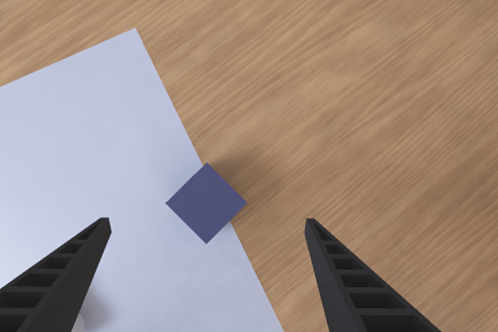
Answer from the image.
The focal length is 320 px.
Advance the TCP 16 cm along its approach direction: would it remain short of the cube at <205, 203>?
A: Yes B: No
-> B: No
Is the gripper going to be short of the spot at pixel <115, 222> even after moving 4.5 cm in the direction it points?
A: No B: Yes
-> B: Yes
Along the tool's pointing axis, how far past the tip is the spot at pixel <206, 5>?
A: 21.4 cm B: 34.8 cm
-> A: 21.4 cm
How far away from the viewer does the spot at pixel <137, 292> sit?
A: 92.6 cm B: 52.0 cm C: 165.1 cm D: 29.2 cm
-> D: 29.2 cm
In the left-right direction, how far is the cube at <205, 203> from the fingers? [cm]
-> left 0.8 cm
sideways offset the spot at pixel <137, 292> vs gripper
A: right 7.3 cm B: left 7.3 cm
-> B: left 7.3 cm
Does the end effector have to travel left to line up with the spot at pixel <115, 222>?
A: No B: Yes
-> B: Yes
